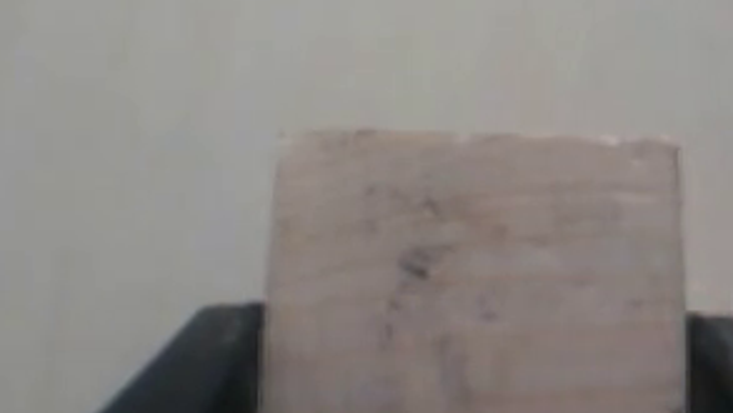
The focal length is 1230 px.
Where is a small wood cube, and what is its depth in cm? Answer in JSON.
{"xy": [471, 374], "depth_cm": 10.1}
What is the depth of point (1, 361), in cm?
39.8
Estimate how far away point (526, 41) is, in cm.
41.8
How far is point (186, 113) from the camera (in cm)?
42.5
